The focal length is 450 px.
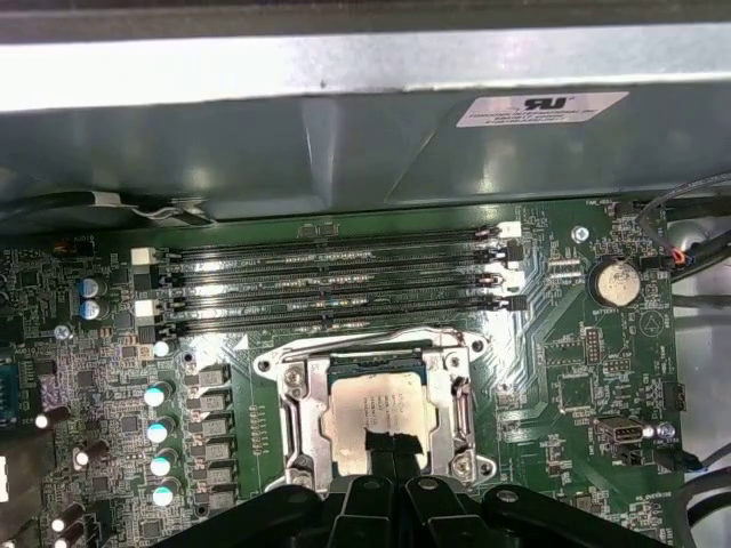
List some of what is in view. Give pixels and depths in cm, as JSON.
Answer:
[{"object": "flat silvery-grey square cpu", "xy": [377, 412], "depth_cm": 19.4}, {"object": "metal-framed socket", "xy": [300, 429], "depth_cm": 19.4}]

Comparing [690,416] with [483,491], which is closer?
[483,491]

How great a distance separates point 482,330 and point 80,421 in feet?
0.590

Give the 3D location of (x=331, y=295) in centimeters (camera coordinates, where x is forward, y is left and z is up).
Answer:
(19.9, 1.4, -0.6)

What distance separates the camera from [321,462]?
0.193 meters

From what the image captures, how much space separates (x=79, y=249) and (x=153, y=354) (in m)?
0.055

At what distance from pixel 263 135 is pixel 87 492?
0.180m

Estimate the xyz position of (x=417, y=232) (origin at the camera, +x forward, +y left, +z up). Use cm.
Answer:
(20.2, -2.4, 2.1)

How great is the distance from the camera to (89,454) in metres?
0.181

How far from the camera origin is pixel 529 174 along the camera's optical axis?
0.152 metres

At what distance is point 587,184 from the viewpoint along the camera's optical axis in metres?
0.179

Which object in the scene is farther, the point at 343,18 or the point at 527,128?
the point at 527,128

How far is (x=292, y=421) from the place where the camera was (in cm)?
19.4

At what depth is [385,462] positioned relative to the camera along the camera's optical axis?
0.139 meters

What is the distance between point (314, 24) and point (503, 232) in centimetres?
15.5

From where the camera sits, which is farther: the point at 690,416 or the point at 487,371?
the point at 690,416

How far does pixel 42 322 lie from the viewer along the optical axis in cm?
19.1

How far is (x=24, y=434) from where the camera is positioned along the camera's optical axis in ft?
0.586
